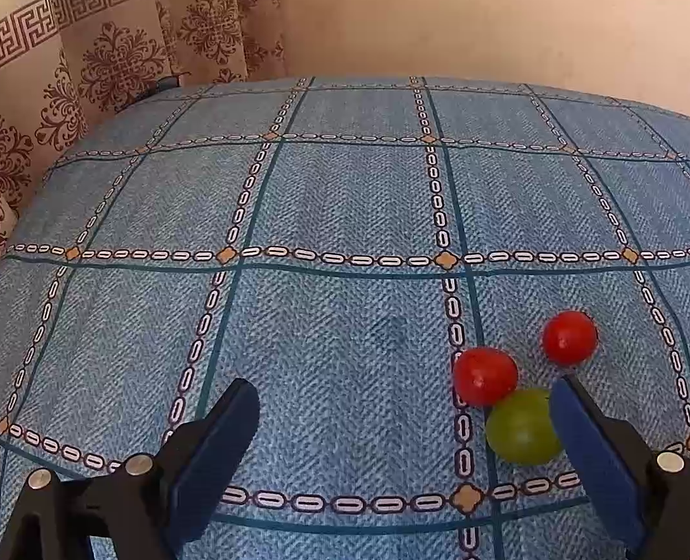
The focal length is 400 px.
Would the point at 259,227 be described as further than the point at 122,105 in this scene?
No

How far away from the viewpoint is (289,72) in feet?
3.23

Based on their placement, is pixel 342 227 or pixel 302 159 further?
pixel 302 159

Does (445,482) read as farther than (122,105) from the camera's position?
No

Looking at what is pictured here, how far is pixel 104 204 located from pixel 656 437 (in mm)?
386

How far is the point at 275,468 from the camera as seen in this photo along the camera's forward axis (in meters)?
0.15

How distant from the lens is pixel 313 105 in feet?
1.15

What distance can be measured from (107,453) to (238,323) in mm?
95

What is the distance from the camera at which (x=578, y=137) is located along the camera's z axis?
30.7 cm

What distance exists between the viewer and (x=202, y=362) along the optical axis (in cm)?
17.8

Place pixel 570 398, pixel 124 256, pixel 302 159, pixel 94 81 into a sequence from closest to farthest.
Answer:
1. pixel 570 398
2. pixel 124 256
3. pixel 302 159
4. pixel 94 81

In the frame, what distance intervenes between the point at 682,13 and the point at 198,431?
4.281ft

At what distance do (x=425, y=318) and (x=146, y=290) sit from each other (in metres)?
0.16

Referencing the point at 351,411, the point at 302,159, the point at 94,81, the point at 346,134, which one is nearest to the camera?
the point at 351,411

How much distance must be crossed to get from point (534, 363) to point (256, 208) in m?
0.19

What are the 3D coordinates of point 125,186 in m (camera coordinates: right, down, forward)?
(-0.179, -0.072, 0.279)

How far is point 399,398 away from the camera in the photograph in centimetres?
17.0

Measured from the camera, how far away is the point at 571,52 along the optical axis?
80.0 centimetres

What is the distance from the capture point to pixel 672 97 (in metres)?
0.79

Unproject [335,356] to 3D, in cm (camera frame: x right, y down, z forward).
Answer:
(-0.5, 3.6, 18.4)

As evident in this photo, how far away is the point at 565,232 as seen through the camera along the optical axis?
225mm

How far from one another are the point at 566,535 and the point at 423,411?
8.5cm

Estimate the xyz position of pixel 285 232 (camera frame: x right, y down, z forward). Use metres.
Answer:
(-0.035, -0.028, 0.232)
